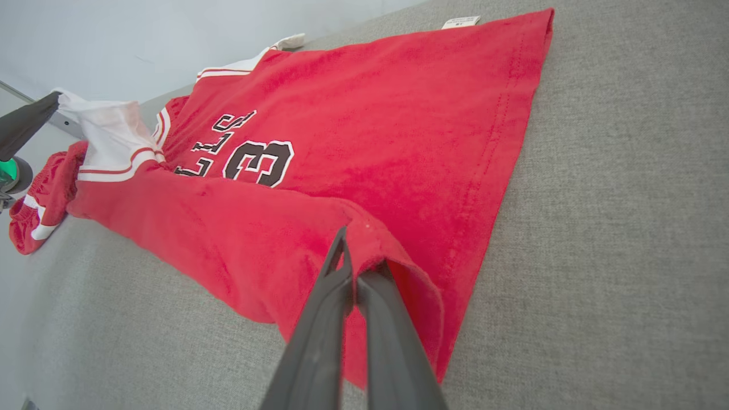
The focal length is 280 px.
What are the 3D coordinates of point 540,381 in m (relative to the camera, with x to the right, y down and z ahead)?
(0.068, 0.069, 0.103)

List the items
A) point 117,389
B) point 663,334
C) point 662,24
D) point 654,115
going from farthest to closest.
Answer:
point 117,389 > point 662,24 > point 654,115 > point 663,334

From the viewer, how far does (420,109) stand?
0.18 m

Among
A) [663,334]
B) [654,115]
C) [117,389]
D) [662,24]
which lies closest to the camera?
[663,334]

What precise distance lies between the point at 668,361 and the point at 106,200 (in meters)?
0.43

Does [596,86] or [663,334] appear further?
[596,86]

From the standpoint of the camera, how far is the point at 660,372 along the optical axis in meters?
0.09

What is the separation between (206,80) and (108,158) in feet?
0.45

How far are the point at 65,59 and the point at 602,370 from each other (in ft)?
3.57

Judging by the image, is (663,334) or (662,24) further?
(662,24)

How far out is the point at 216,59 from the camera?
562 mm

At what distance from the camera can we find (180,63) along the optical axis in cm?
59.4

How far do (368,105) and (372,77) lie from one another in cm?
3.0

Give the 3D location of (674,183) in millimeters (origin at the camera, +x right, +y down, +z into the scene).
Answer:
(131, -8, 111)

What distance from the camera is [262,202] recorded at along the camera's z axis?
0.18 meters

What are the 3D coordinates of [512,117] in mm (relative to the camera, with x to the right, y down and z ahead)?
(81, -46, 151)

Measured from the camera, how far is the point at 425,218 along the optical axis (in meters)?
0.14

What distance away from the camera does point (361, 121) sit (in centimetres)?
19.5

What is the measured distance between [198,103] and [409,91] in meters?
0.26

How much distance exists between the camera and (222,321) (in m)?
0.18

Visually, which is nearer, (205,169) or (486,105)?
(486,105)

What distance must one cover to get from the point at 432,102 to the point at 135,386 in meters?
0.29

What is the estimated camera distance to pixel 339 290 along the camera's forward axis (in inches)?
2.95
